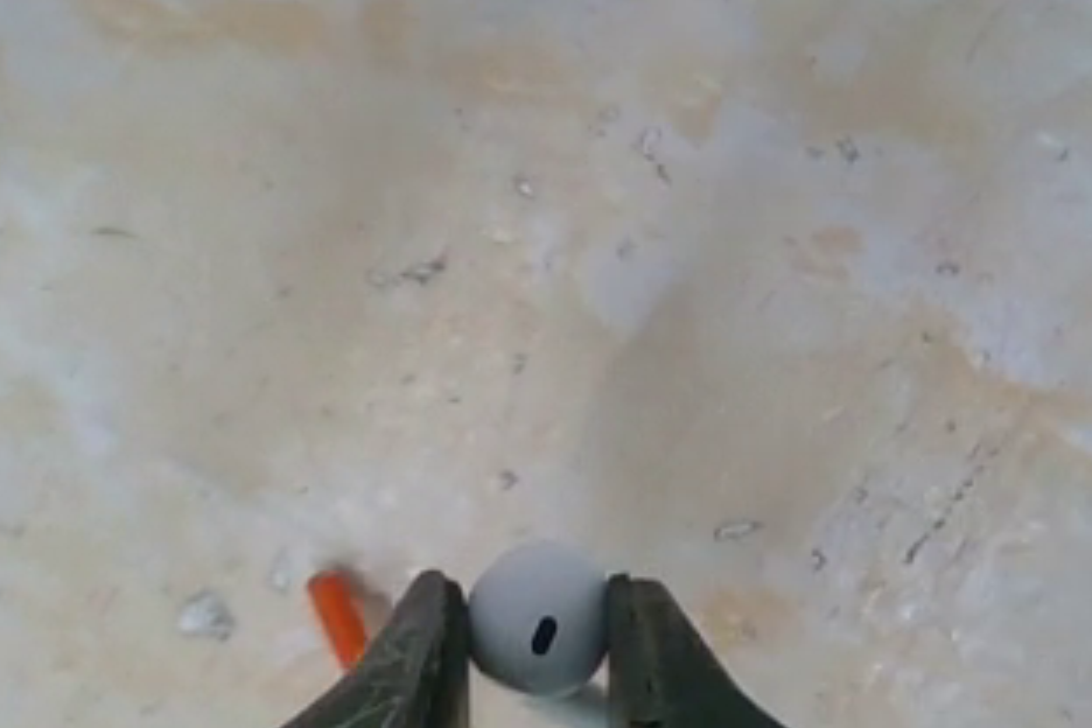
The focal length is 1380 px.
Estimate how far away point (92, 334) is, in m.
0.21
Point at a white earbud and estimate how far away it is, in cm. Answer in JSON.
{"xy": [537, 603], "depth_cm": 14.0}
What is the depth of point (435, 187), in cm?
20.2
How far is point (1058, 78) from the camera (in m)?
0.19
